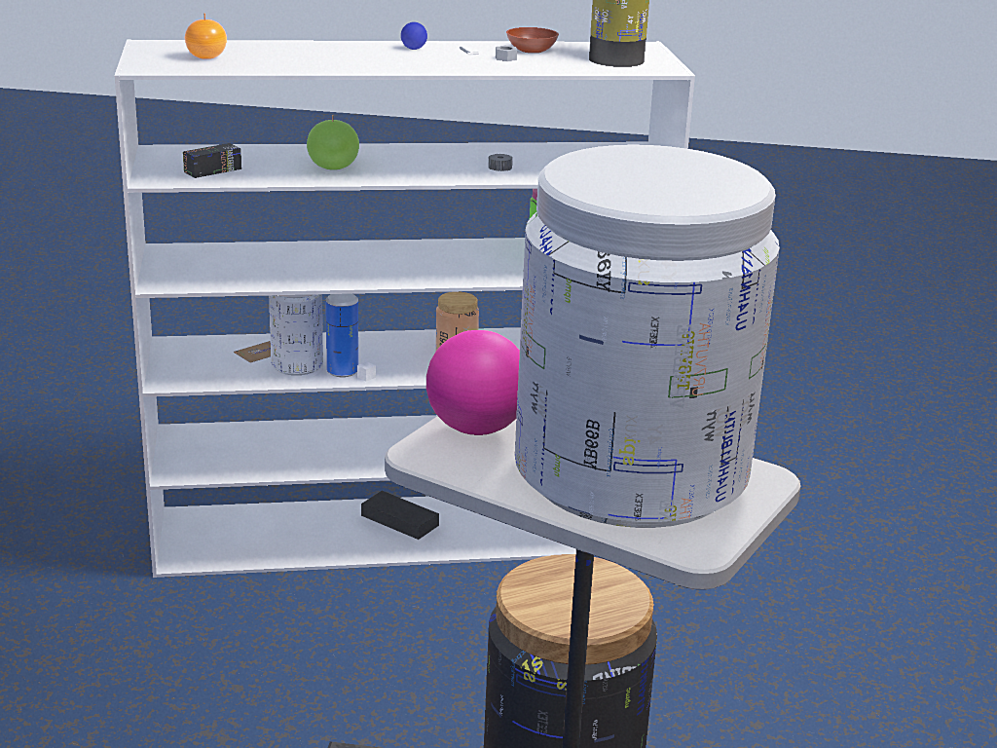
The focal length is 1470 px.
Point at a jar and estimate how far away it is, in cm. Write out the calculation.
Location: (644, 332)
Opposite edges: (616, 525), (664, 146)
Span in pixels = sqrt((664 - 616)**2 + (525 - 146)**2) = 382 px
Actual span ~ 13.3 cm
Distance from the camera = focal length * actual span / span in pixels = 1470 * 13.3 / 382 = 51.2 cm
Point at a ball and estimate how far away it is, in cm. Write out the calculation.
Location: (474, 382)
Opposite edges: (469, 433), (474, 330)
Span in pixels = sqrt((474 - 469)**2 + (433 - 330)**2) = 103 px
Actual span ~ 3.8 cm
Distance from the camera = focal length * actual span / span in pixels = 1470 * 3.8 / 103 = 54.2 cm
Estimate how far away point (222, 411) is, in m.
3.070
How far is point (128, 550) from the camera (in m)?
2.583
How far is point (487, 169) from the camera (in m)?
2.359
